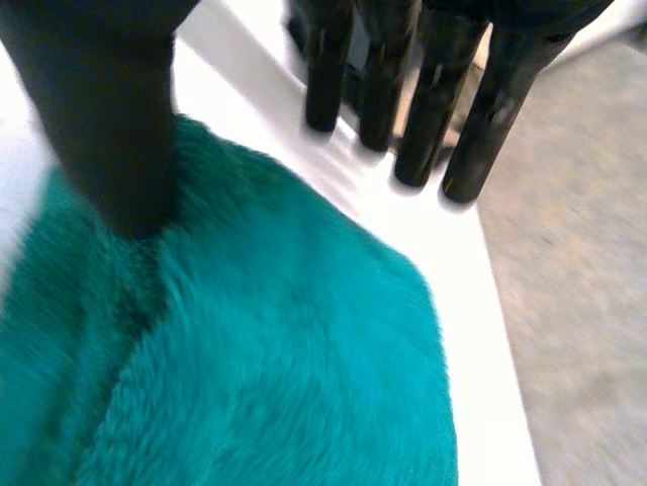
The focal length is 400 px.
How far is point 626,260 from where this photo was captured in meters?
0.600
